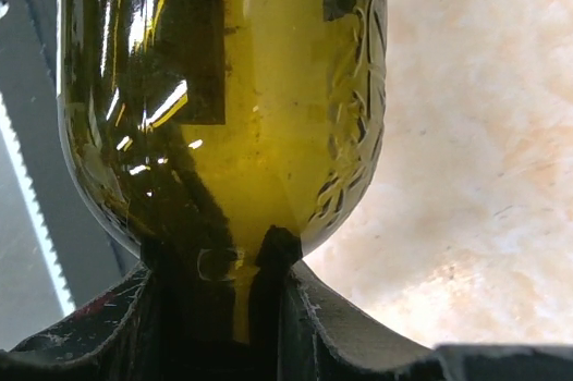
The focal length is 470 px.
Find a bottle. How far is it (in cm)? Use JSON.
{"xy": [223, 13], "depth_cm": 8.3}
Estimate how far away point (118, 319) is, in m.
0.081
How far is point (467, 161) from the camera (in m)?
0.286
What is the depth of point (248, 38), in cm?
8.3
